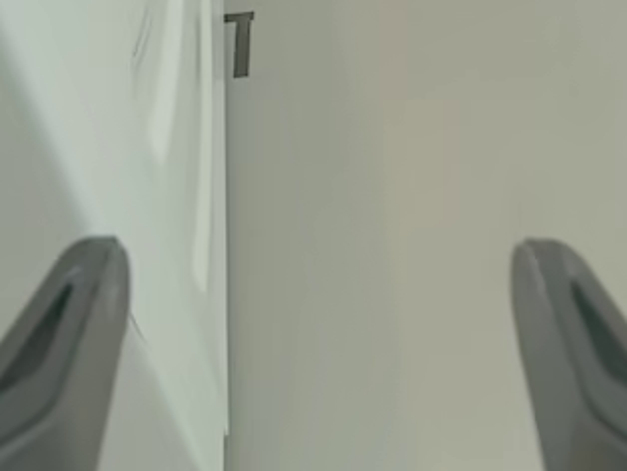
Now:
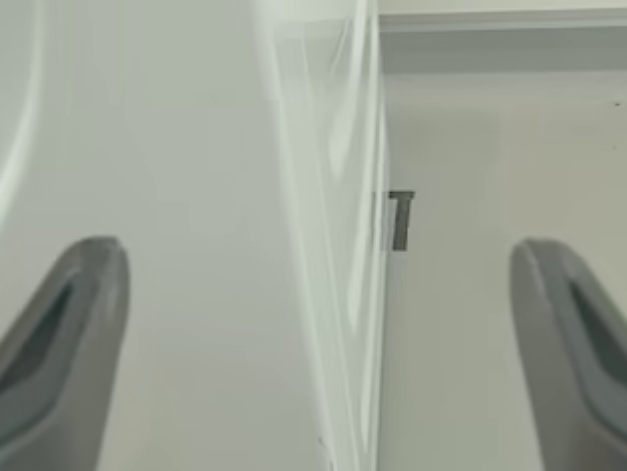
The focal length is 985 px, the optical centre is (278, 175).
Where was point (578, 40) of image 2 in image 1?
out of view
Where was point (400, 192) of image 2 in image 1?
[238, 14]
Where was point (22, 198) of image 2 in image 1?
out of view
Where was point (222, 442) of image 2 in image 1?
out of view
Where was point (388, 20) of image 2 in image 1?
out of view
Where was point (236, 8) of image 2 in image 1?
out of view
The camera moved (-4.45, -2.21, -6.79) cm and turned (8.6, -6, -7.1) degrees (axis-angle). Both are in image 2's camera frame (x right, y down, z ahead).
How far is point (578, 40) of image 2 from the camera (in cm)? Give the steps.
Same point in image 1: out of view, so can't triangulate
Depth ≈ 100.3 cm
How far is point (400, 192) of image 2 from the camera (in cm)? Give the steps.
Same point in image 1: (238, 14)
Lens distortion: small
Corrected for the turn = (238, 14) rotated by (-8.6, 6, 7.1) degrees = (352, 166)
Parallax in x = 352 − 400 = -48 px
Pixels from centre = 352 − 278 = 74 px
Depth = (focal length × move right − pixels from centre × move ahead) / parallax = (985 × (-4.45) − 74 × (-6.79)) / (-48) = (-4383.25 − (-502.46)) / (-48) = -3880.79 / (-48) = 80.8 cm
